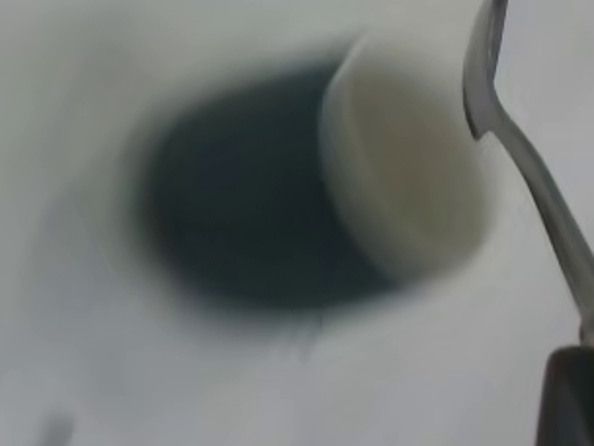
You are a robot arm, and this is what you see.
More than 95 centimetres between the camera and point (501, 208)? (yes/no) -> No
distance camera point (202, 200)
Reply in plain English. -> 37.2 centimetres.
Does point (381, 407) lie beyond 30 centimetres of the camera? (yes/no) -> Yes
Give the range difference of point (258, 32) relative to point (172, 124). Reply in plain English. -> 6.3 centimetres farther.
